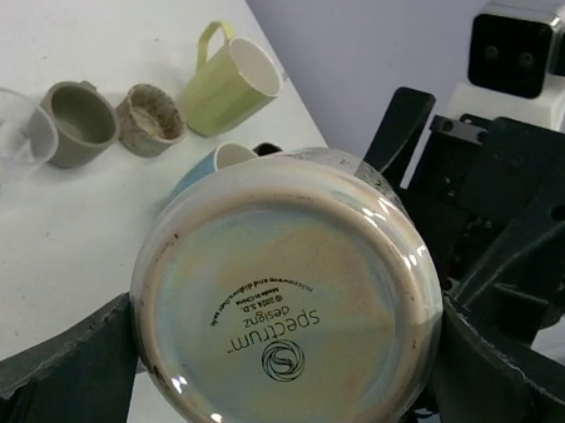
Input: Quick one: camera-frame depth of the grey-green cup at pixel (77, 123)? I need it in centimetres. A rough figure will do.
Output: 47 centimetres
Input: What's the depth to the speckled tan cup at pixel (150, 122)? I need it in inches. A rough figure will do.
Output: 22 inches
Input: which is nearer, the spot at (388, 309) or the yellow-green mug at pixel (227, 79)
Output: The spot at (388, 309)
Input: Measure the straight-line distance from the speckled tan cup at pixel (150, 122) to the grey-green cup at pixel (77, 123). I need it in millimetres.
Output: 102 millimetres
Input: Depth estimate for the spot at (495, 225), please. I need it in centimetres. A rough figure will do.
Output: 24 centimetres
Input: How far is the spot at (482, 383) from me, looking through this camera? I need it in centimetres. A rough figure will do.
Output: 10 centimetres
